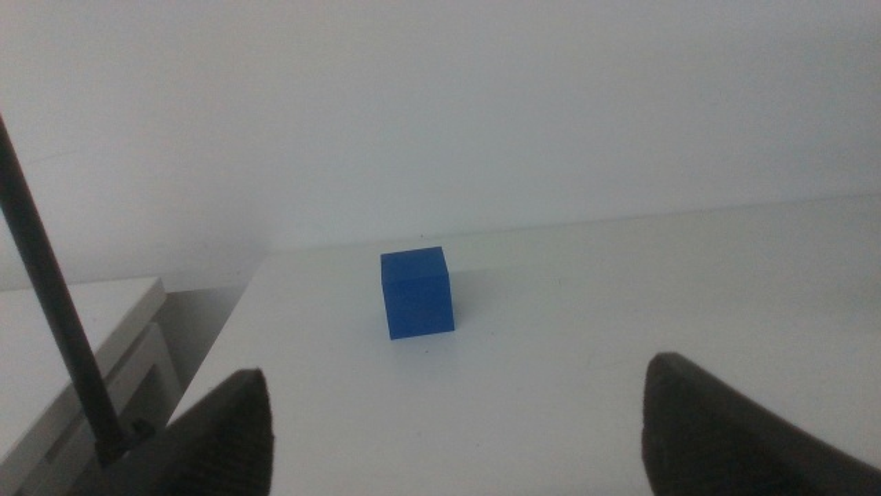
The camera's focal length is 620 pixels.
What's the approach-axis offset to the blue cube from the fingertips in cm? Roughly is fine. 34 cm
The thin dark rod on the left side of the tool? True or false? True
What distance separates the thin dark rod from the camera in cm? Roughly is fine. 39 cm
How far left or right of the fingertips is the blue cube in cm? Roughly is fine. 2 cm left
